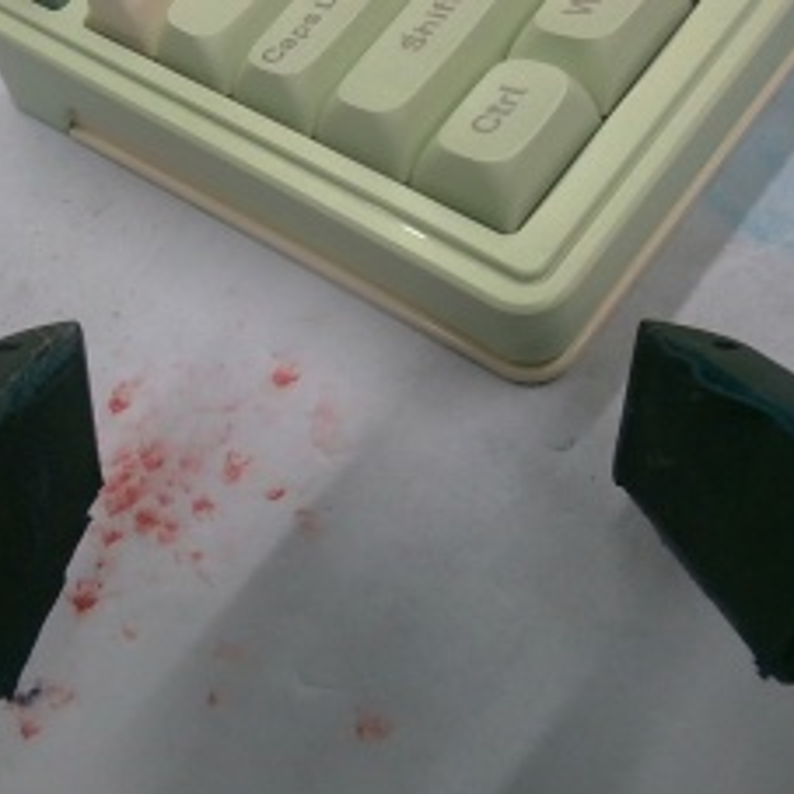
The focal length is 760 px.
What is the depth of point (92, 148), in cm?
17.0
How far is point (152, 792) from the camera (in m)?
0.111
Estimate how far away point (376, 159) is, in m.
0.113
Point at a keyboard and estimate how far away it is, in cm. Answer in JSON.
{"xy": [463, 148], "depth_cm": 10.3}
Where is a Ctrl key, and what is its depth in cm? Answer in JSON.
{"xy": [515, 131], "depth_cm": 10.2}
